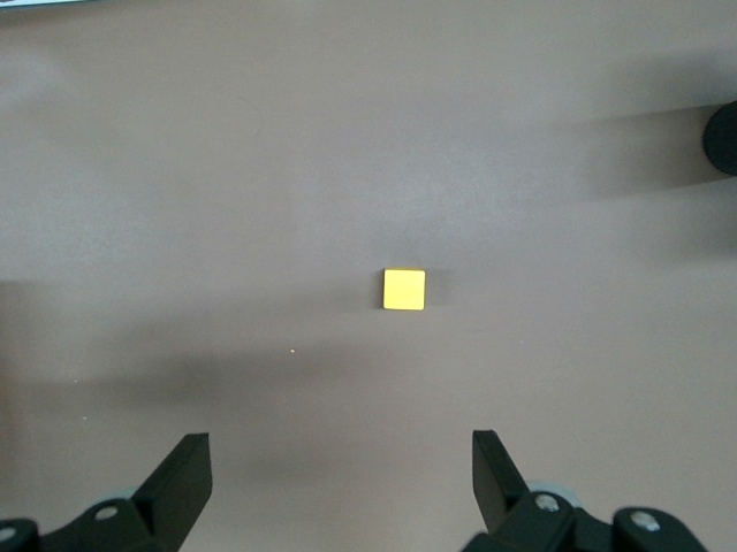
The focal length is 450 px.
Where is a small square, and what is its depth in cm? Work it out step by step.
Location: (403, 284)
Opposite edges: (404, 268), (404, 309)
Span in the image = 309 − 268 = 41 px
True span ≈ 5.1 cm
Distance from the camera = focal length × true span ÷ span in the image = 450 × 5.1 ÷ 41 = 56.0 cm
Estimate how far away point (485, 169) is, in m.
0.58
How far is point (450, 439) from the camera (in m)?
0.61
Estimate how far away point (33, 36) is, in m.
0.58
